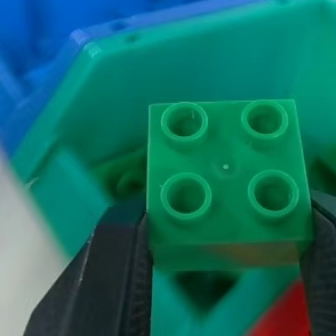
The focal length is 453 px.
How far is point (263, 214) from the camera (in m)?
0.087
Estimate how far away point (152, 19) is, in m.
0.189
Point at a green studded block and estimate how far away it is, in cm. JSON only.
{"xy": [229, 182], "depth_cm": 9.3}
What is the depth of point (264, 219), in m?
0.088
